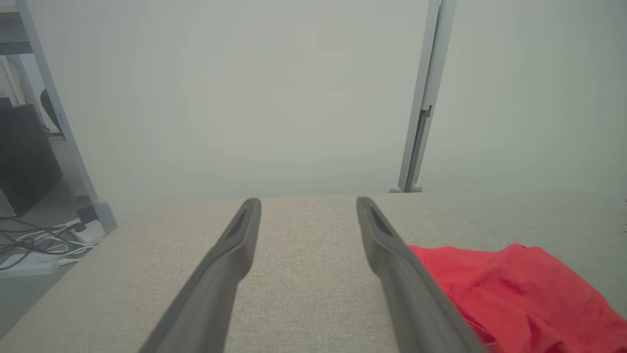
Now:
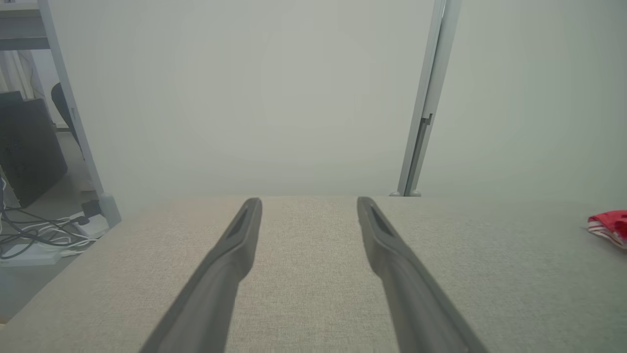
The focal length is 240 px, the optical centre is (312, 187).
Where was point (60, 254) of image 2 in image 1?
[57, 262]
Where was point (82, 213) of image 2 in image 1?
[78, 219]
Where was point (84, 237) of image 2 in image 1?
[81, 244]
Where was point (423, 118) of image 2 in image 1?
[422, 110]
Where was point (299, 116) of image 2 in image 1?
[294, 113]
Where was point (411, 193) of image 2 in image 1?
[412, 187]
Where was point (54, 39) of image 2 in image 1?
[36, 43]
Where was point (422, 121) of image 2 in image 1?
[421, 114]
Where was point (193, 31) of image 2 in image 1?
[180, 27]
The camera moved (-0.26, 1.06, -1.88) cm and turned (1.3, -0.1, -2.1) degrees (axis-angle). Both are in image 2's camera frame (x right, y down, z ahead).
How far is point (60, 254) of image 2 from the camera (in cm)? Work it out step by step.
Match in image 1: (57, 262)
Lens distortion: too large to triangulate
Depth by eye ≈ 83.5 cm
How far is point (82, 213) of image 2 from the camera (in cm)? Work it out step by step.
Match in image 1: (78, 219)
Lens distortion: too large to triangulate
Depth by eye ≈ 106.7 cm
